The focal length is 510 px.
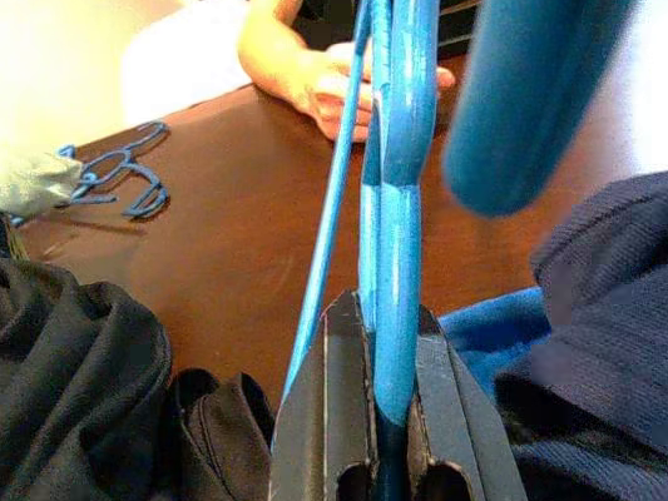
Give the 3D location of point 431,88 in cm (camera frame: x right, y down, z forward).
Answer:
(1.5, -2.4, 7.6)

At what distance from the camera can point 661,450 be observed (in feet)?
0.310

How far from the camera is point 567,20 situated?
0.204ft

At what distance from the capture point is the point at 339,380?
0.076 meters

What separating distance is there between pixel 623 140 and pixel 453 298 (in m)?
0.128

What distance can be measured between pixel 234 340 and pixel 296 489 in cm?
20.6

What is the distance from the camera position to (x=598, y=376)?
0.344ft

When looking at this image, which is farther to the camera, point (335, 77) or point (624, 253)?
point (335, 77)

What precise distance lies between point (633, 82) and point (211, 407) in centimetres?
28.7

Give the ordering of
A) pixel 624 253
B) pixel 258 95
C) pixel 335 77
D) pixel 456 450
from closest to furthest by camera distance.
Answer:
pixel 456 450 < pixel 624 253 < pixel 335 77 < pixel 258 95

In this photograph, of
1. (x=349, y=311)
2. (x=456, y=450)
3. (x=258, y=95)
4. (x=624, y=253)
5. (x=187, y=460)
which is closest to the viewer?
(x=456, y=450)

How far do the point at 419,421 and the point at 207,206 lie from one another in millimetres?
367

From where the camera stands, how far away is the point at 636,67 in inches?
11.78

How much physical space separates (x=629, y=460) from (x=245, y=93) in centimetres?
59.7

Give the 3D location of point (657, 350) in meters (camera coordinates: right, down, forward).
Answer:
(0.062, 0.019, 0.099)

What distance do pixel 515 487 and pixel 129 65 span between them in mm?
911

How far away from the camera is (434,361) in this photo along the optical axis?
0.079m

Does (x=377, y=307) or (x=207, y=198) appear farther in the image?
(x=207, y=198)

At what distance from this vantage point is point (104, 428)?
174mm

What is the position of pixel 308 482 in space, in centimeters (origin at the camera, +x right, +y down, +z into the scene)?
(-0.3, 2.9, 6.4)

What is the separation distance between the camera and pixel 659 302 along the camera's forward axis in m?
0.103

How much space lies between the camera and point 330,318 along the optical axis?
0.089m

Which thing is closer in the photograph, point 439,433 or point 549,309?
point 439,433
